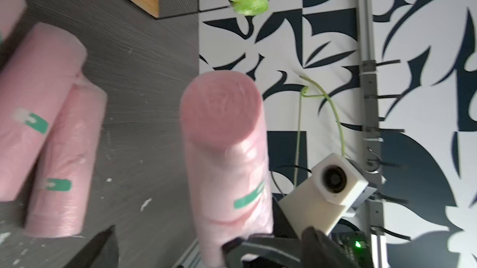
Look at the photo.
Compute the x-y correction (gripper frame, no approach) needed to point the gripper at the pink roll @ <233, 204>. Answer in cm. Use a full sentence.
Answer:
In the gripper's own frame, pointing the fingers straight at the pink roll @ <233, 204> calls for a shift of 1.7 centimeters right and 2.4 centimeters down.
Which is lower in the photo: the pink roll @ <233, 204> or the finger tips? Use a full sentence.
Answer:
In the photo, the finger tips appear lower than the pink roll @ <233, 204>.
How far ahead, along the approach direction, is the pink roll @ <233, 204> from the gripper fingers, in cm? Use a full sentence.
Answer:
Ignoring sideways offset, the pink roll @ <233, 204> is ahead of the fingertips along the tool axis by 4.2 centimeters.
